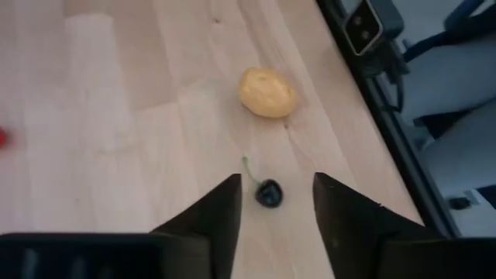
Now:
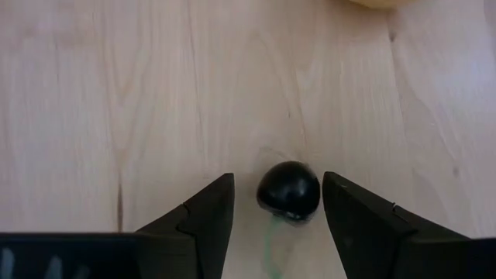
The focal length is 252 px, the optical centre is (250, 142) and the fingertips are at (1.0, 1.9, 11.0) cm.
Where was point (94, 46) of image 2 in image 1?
[137, 152]
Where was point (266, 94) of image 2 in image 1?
[230, 164]
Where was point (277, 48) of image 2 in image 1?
[232, 141]
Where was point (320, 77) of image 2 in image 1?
[256, 152]
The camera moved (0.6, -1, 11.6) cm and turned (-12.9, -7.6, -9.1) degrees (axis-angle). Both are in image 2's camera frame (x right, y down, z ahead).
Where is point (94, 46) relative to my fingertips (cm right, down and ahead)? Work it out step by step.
Same point in image 1: (137, 152)
Lens distortion: small
Without the rotation = (137, 152) rotated by (12.9, 7.6, 9.1) degrees = (177, 81)
Shift in x = 177 - 94 = 83 px
Pixels from centre = 177 - 250 = -73 px
Depth = (focal length * move right - pixels from centre * move ahead) / shift = (252 * 0.6 - (-73) * 11.6) / 83 = (151.2 - (-846.8)) / 83 = 998 / 83 = 12.0 cm
Right of the camera = (x - centre x) * depth / focal length = (94 - 250) * 12.0 / 252 = -7.4 cm
Down from the camera = (y - centre y) * depth / focal length = (46 - 142) * 12.0 / 252 = -4.6 cm
From the fingertips = (right, down, depth) - fingertips = (-7.4, -4.6, 12.0) - (1.0, 1.9, 11.0) = (-8.4, -6.5, 1.0) cm
Between the fingers? no
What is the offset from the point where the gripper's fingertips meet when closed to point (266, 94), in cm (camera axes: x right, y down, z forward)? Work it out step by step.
Same point in image 1: (230, 164)
Lens distortion: small, but the shift is too small to rely on once the turn is undone
Depth ~ 11.9 cm
Right of the camera = (x - centre x) * depth / focal length = (266 - 250) * 11.9 / 252 = 0.8 cm
Down from the camera = (y - centre y) * depth / focal length = (94 - 142) * 11.9 / 252 = -2.3 cm
From the fingertips = (right, down, depth) - fingertips = (0.8, -2.3, 11.9) - (1.0, 1.9, 11.0) = (-0.2, -4.2, 0.9) cm
Between the fingers? no
